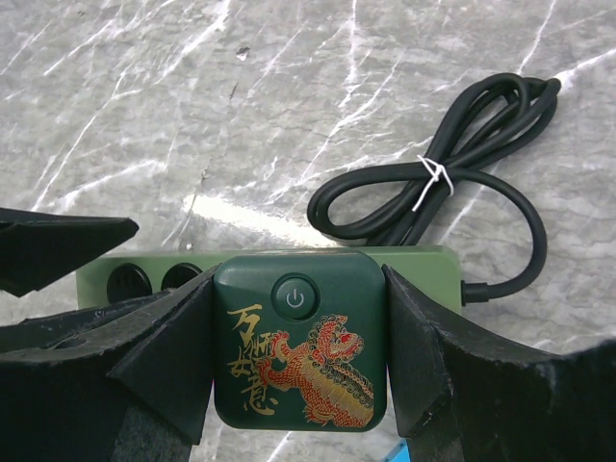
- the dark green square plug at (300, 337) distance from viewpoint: 117 millimetres.
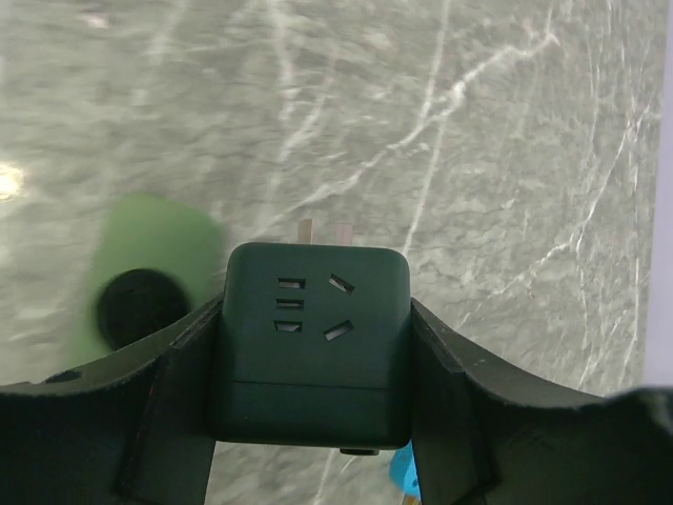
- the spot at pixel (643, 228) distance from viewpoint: 491 millimetres.
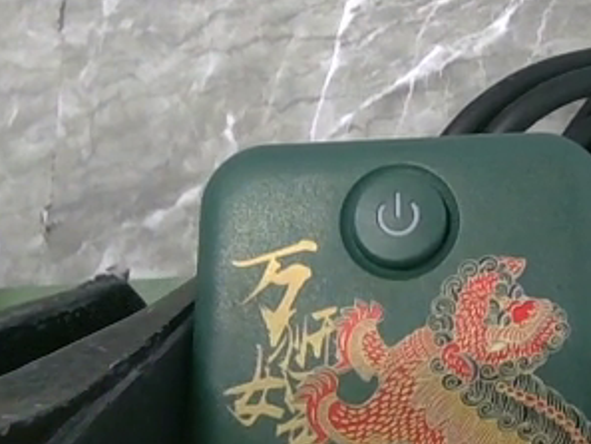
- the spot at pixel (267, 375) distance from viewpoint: 95 millimetres.
